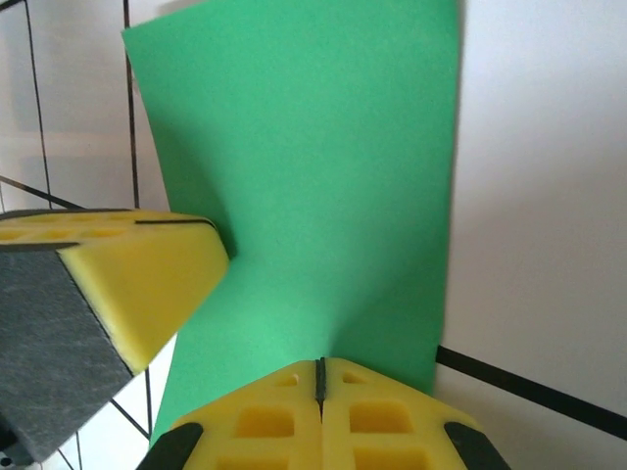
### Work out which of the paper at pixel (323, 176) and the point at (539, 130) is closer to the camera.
It looks like the point at (539, 130) is nearer.

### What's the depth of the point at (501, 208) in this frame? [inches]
About 2.7 inches from the camera.

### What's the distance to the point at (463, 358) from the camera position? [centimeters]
Estimated at 7.7 centimeters.

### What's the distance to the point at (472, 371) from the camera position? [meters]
The depth is 0.077 meters.

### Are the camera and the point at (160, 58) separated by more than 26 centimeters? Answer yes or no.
no

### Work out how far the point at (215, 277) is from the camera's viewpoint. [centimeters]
Roughly 11.0 centimeters from the viewpoint.

